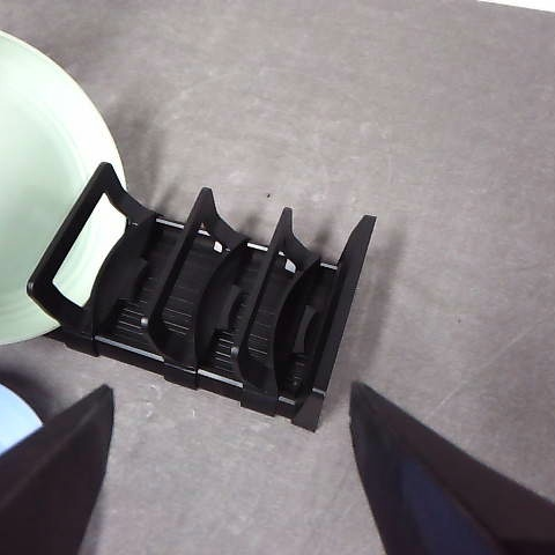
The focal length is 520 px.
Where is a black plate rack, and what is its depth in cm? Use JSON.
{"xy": [235, 301], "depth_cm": 36.4}
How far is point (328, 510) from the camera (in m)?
0.314
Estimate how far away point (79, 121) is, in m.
0.385
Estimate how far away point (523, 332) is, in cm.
35.7
